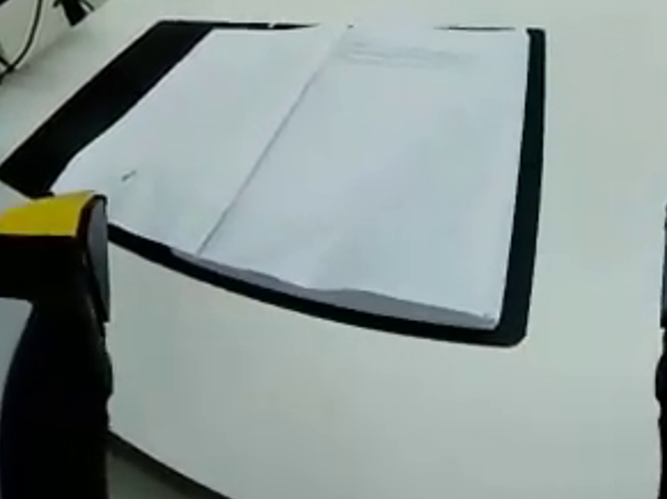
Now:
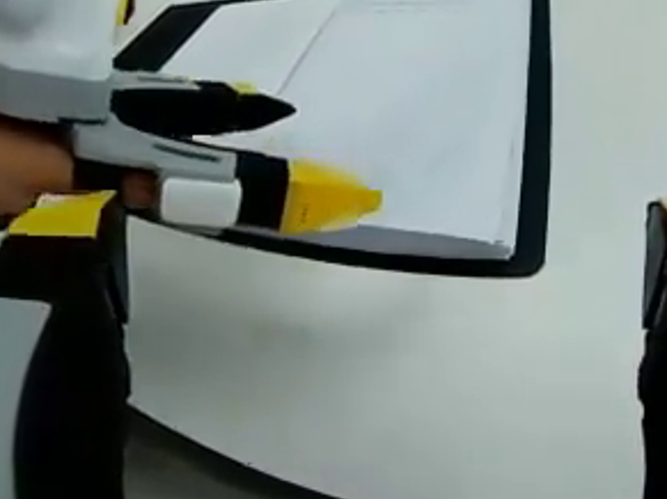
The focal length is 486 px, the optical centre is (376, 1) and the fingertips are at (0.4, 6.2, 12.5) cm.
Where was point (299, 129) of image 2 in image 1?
[290, 177]
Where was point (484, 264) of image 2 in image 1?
[469, 332]
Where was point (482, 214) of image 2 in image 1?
[470, 284]
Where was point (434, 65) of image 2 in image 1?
[429, 126]
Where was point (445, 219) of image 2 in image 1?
[432, 288]
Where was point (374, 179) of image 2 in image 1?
[363, 242]
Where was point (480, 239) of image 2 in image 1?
[464, 310]
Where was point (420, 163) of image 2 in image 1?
[410, 229]
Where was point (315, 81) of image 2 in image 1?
[308, 129]
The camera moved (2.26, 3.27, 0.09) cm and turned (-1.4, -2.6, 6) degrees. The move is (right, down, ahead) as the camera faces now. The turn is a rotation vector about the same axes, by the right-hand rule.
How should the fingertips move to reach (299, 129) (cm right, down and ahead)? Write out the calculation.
Same point in image 1: (290, 177)
Lens distortion: too large to triangulate
Depth ≈ 32.4 cm
Right of the camera ≈ -5.3 cm
Down from the camera ≈ 8.8 cm
Offset = (right, down, depth) - fingertips = (-5.3, 8.8, 32.4) - (0.4, 6.2, 12.5) = (-5.7, 2.6, 19.9) cm
Between the fingers? no
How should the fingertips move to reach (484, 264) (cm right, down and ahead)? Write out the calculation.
Same point in image 1: (469, 332)
Lens distortion: too large to triangulate
Depth ≈ 21.0 cm
Right of the camera ≈ 5.4 cm
Down from the camera ≈ 13.0 cm
Offset = (right, down, depth) - fingertips = (5.4, 13.0, 21.0) - (0.4, 6.2, 12.5) = (5.0, 6.8, 8.5) cm
Between the fingers? no
